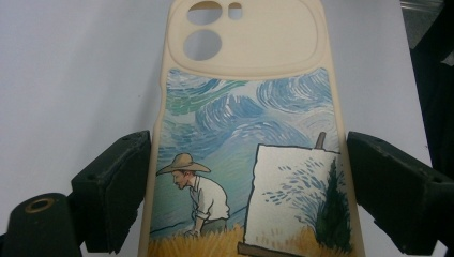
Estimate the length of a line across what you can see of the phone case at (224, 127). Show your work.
Physical size ~ 7.1 cm
Edge pixels: (154, 127), (342, 127)
Size in pixels = 342 - 154 = 188 px
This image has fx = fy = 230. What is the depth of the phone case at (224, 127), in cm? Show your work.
Distance = focal length * physical size / size in pixels = 230 * 7.1 / 188 = 8.7 cm
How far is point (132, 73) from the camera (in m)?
0.22
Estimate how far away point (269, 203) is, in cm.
7.9
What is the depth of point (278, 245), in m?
0.07
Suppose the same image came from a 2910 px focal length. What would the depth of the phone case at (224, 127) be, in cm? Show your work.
Distance = focal length * physical size / size in pixels = 2910 * 7.1 / 188 = 109.9 cm
